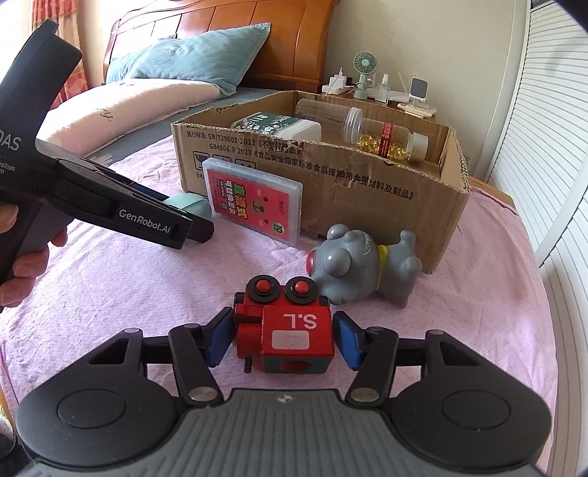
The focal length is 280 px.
The depth of the grey toy dog at (348, 267) is 6 inches.
The red toy block engine at (284, 327) has a width of 2 inches.
The direct distance between the red label at (256, 206) and the cardboard box at (362, 191) works out to 3 inches.
Along the camera's viewing axis, the red toy block engine at (284, 327) is 5 inches out.
